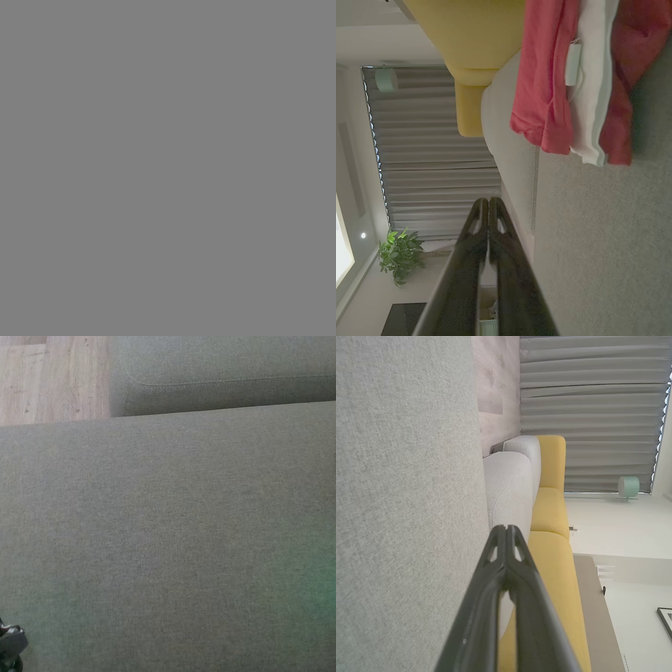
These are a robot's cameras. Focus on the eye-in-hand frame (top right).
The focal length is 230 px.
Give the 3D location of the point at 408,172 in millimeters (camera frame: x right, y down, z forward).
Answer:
(-1613, 64, 3763)

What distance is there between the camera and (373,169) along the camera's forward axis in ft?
11.85

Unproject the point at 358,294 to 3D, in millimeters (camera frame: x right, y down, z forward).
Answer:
(-2000, 1755, 2871)

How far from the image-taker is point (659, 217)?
0.14 meters

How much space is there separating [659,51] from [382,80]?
336.9cm

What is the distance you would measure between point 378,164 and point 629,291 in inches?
161.63

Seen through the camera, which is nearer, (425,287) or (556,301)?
(556,301)

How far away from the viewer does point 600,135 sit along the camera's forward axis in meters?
0.15

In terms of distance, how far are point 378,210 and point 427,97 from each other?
6.908ft

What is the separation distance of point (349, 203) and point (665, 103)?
3.94 m

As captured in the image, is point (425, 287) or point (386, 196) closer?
point (425, 287)

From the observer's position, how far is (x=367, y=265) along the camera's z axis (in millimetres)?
3431

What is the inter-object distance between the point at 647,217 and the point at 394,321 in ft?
10.78

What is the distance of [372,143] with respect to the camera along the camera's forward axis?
11.531 feet

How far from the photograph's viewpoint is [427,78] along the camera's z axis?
11.282 feet

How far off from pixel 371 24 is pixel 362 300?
319.0 cm

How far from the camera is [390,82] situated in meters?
2.92

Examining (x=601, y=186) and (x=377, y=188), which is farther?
(x=377, y=188)

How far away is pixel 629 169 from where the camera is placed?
6.61 inches

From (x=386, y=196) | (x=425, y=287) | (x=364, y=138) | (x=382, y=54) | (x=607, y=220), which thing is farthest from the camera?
(x=386, y=196)

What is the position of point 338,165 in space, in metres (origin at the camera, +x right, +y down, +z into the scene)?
(-2.285, -0.042, 3.003)

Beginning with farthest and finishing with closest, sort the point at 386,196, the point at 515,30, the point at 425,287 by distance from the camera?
the point at 386,196 > the point at 425,287 > the point at 515,30

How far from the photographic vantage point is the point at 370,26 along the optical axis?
1.56 meters
